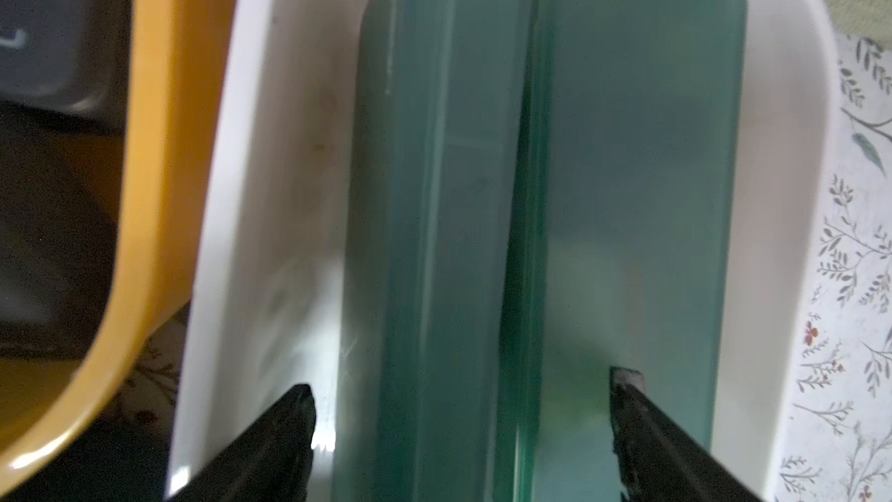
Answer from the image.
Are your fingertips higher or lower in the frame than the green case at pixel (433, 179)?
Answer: lower
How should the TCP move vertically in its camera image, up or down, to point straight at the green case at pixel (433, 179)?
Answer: up
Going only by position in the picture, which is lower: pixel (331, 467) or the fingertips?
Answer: pixel (331, 467)
